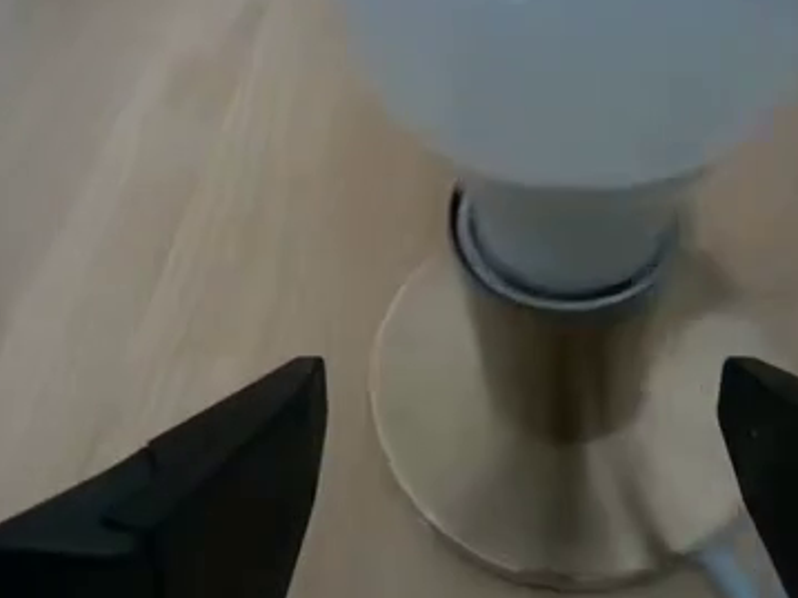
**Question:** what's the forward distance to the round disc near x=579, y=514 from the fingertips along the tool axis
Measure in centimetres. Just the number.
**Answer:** 4.1

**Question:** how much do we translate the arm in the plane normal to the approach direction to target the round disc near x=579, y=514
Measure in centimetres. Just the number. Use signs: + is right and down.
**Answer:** (+1.8, +5.7)

